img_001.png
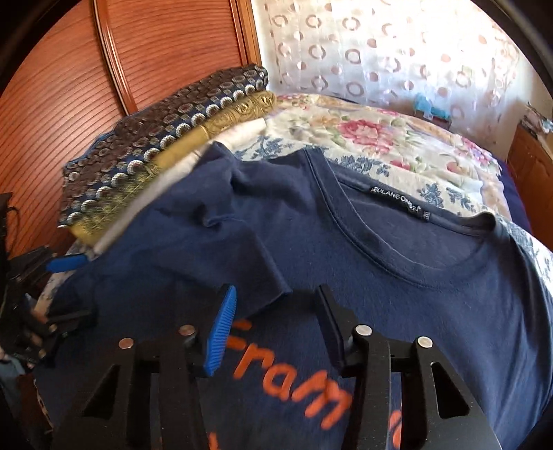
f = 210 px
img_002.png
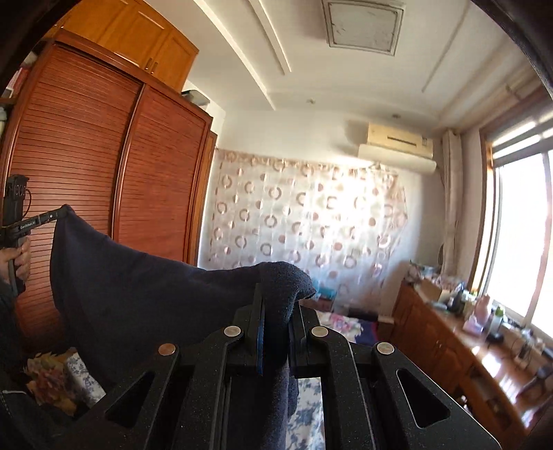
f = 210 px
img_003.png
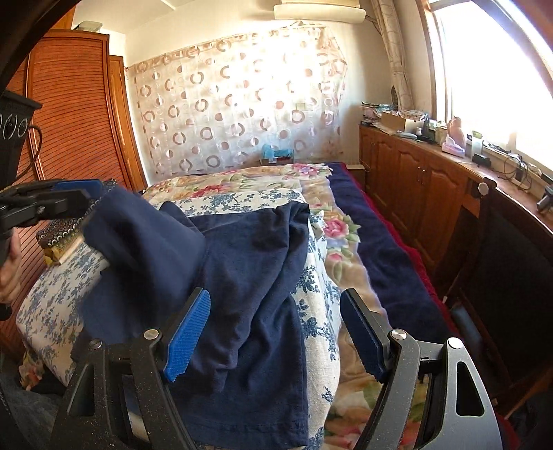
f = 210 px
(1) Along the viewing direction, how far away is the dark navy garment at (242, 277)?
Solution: 22.4 cm
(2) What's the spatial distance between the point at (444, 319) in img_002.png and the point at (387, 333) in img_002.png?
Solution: 92.2 cm
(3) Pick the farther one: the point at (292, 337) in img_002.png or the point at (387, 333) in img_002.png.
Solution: the point at (387, 333) in img_002.png
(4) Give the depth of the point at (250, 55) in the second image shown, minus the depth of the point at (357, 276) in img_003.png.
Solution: 74.5 cm
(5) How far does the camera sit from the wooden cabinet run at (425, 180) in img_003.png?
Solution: 98.4 cm
